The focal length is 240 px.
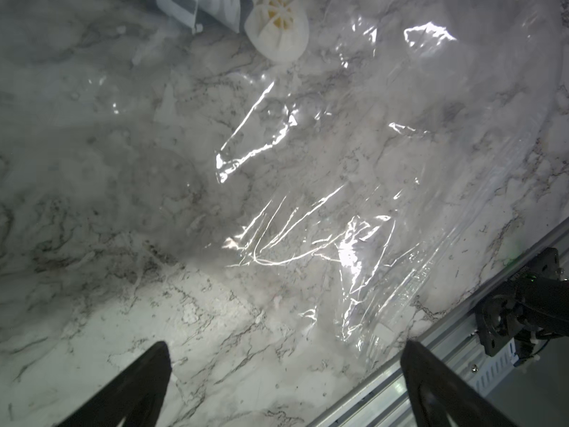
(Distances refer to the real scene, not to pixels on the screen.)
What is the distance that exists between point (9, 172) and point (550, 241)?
2.033 ft

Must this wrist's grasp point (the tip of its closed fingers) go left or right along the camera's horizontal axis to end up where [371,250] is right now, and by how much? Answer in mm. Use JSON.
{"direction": "right", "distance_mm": 85}

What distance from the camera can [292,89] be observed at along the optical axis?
0.628 feet

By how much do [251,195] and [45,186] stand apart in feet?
0.392

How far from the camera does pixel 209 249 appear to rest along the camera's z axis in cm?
17.1

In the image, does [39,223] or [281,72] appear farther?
[281,72]

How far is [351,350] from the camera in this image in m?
0.226

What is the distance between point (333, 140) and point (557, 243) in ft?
1.463

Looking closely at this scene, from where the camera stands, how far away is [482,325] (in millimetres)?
299

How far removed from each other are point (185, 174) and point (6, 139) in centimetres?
8.9

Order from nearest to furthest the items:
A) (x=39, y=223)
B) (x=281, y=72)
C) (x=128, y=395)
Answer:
1. (x=128, y=395)
2. (x=39, y=223)
3. (x=281, y=72)

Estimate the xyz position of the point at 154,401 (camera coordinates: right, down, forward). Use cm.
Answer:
(-4.4, 5.9, 7.9)

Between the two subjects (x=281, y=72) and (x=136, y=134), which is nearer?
(x=136, y=134)

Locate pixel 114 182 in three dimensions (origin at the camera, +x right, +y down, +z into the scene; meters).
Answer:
(-0.104, -0.018, 0.146)

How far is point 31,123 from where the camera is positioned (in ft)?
0.425

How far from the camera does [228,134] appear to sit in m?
0.173

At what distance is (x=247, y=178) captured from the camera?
180mm

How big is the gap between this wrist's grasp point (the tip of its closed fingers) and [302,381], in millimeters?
141

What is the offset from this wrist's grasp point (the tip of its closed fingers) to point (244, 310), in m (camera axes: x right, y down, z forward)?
(-0.030, 0.018, 0.088)

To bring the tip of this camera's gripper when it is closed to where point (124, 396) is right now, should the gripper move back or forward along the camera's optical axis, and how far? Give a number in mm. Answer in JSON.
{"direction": "back", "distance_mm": 33}

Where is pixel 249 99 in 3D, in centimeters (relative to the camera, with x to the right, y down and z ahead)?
(-2.6, -7.9, 17.8)

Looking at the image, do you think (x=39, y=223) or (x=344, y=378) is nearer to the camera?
(x=39, y=223)

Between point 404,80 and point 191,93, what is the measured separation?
20.2 cm

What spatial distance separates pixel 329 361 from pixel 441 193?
0.207 m

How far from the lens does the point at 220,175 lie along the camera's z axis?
0.172 meters

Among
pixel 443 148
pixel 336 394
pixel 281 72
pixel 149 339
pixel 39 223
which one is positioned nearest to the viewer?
pixel 39 223

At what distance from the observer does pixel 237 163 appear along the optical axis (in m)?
0.177
